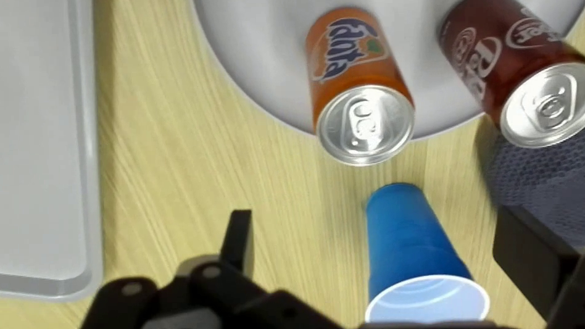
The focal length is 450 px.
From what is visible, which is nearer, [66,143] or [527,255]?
[527,255]

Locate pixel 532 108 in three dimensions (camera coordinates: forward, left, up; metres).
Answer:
(0.245, -0.130, 0.030)

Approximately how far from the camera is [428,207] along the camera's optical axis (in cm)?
39.6

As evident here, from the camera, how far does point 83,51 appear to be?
309 millimetres

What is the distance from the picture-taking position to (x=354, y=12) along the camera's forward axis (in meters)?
0.303

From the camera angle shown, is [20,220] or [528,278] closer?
[528,278]

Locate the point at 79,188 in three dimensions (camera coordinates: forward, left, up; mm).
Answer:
(400, 190, -22)

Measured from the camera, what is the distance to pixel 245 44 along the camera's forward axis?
321 mm

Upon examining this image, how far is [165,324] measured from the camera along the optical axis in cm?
10.0

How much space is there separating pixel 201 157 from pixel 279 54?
0.389 feet

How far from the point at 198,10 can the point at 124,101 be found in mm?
104

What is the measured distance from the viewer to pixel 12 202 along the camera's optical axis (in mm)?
408

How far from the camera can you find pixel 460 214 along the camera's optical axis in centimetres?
44.4

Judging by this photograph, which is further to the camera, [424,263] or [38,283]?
[38,283]

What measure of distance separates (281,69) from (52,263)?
321mm

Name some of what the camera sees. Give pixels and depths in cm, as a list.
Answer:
- orange Fanta can (350, 59): 25.1 cm
- dark red Dr Pepper can (498, 57): 25.5 cm
- blue cup (412, 242): 34.8 cm
- dark grey cloth (582, 161): 32.6 cm

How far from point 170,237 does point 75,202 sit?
0.305 feet

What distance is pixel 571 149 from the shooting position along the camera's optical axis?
0.325 metres
